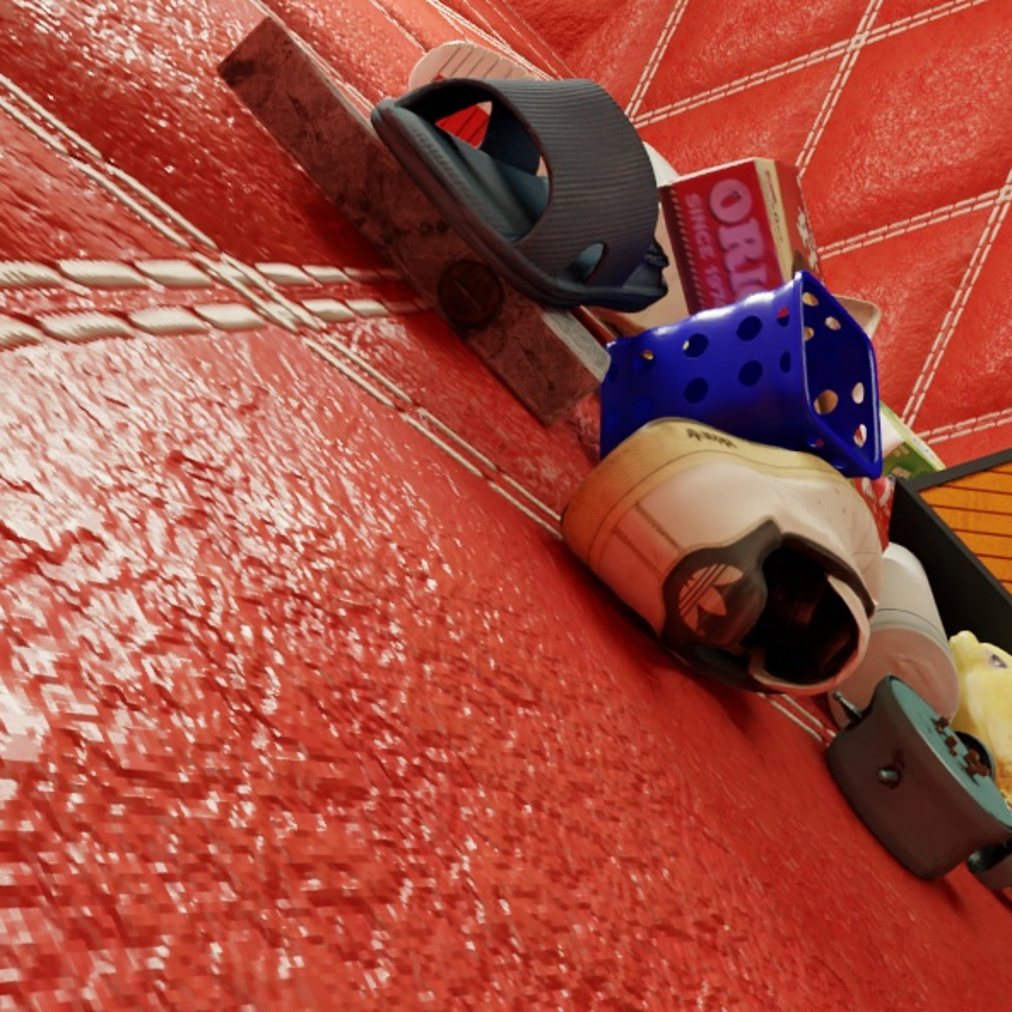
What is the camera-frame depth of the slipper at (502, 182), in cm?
74.4
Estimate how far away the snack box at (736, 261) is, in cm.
87.7
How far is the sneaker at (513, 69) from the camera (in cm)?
104.4
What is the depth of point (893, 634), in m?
0.838
